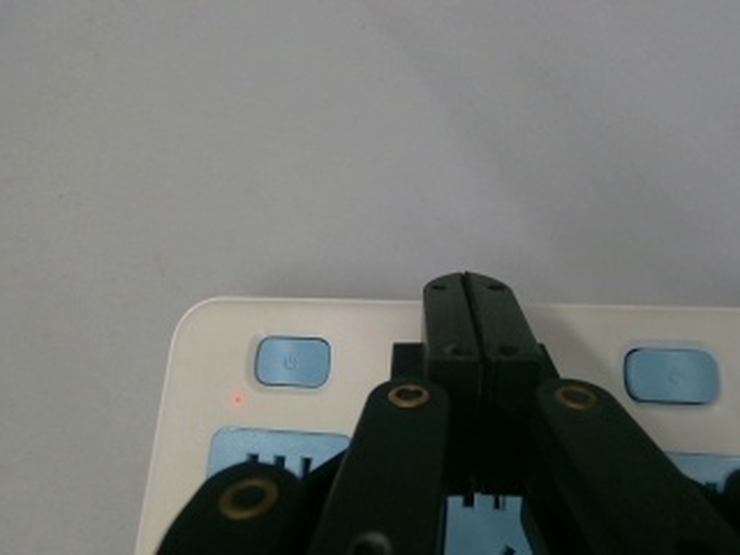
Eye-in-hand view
does the point at (435,230) sit further than 270 mm away from the lens
No.
i need the depth for the point at (151,250)
A rough figure will do.
168 mm.
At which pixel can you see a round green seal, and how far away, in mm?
No round green seal in view, so I can't say.
